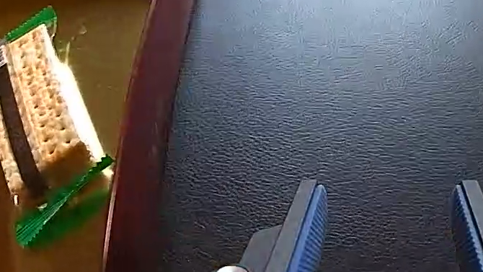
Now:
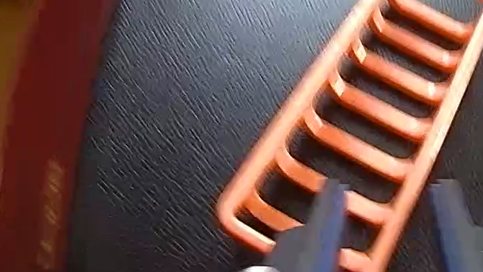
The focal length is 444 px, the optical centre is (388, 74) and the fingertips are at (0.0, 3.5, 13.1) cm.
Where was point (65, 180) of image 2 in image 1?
[160, 145]
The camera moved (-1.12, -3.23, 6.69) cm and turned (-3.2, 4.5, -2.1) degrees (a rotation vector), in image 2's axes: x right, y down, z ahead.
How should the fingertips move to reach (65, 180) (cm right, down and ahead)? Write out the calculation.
In image 1: (160, 145)
Lens distortion: too large to triangulate
Depth ≈ 11.5 cm
Right of the camera ≈ -10.6 cm
Down from the camera ≈ 3.5 cm
From the fingertips = (right, down, depth) - fingertips = (-10.6, 3.5, 11.5) - (0.0, 3.5, 13.1) = (-10.6, 0.0, -1.6) cm
Between the fingers? no
